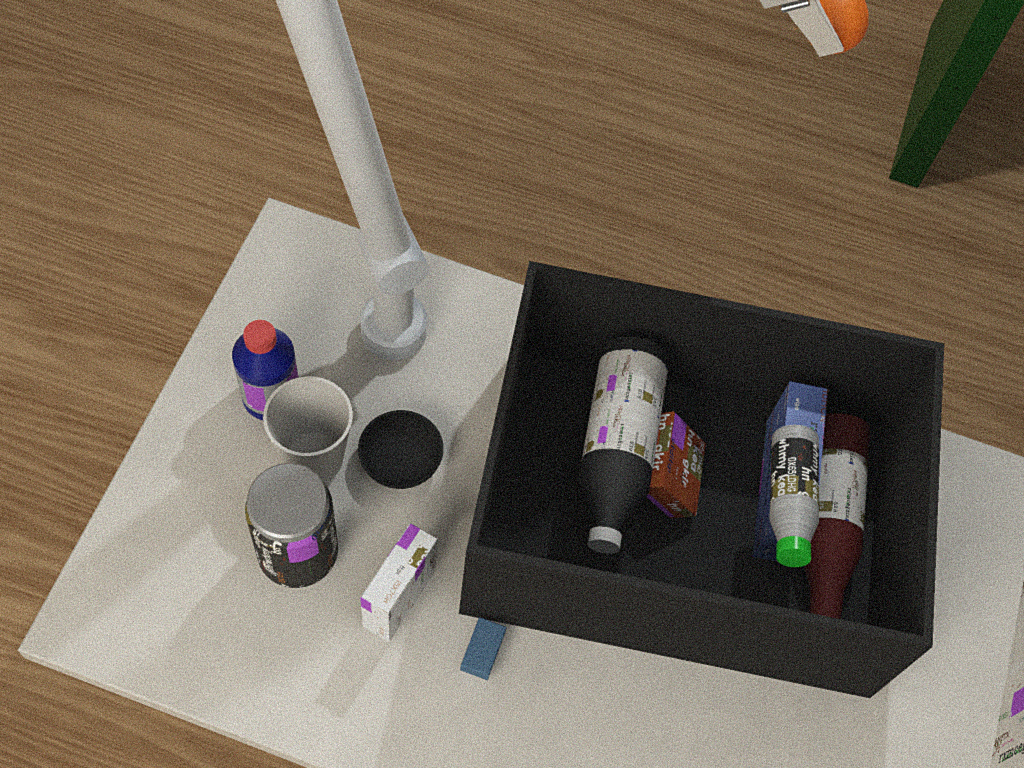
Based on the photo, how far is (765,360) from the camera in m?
1.33

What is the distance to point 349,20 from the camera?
2533mm

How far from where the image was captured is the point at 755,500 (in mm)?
1350

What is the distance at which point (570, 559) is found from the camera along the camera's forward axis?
4.285ft

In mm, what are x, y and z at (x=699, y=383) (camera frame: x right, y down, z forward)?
(196, -1, 1393)

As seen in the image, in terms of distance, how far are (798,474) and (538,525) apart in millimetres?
267

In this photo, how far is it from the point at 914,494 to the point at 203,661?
2.220 ft

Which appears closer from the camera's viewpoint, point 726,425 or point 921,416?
point 921,416

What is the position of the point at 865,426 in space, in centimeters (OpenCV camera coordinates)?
(35.6, 4.3, 133.9)

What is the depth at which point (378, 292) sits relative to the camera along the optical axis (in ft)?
4.30

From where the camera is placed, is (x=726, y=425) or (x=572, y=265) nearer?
(x=726, y=425)

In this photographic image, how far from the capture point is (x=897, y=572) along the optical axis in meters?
1.23

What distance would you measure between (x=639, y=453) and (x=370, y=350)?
1.058 feet

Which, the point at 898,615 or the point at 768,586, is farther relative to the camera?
the point at 768,586

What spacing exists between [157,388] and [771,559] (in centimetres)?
118.4

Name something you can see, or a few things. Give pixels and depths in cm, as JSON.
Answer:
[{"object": "bottle", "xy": [622, 435], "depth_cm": 124.7}, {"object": "cup", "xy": [309, 424], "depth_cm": 133.5}]

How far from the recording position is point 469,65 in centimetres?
250.3

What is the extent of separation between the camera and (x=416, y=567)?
1202mm
